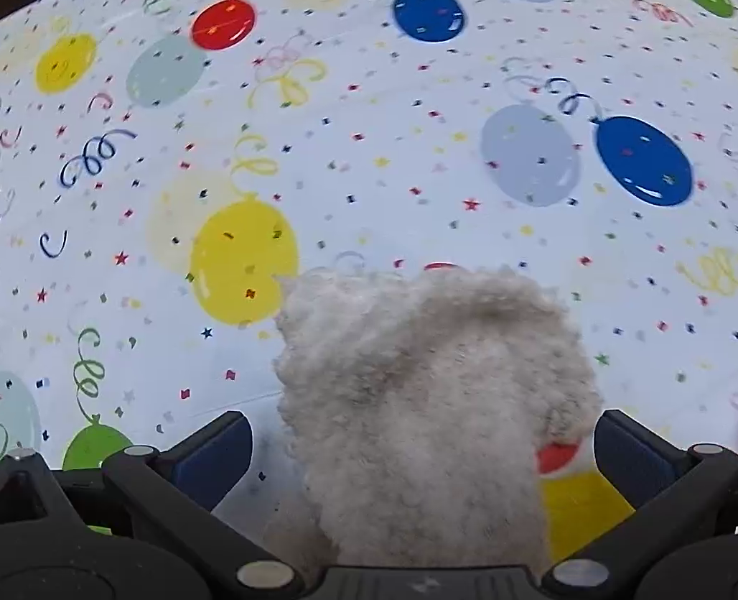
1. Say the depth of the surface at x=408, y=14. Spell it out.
twenty-four centimetres
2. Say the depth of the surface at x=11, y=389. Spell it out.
eighteen centimetres
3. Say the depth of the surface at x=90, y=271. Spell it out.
twenty centimetres
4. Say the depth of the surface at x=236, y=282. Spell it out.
nineteen centimetres
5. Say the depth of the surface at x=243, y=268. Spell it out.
twenty centimetres
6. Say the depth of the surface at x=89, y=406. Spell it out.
eighteen centimetres
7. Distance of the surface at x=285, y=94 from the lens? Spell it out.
twenty-three centimetres
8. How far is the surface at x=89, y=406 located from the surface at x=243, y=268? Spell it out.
eight centimetres
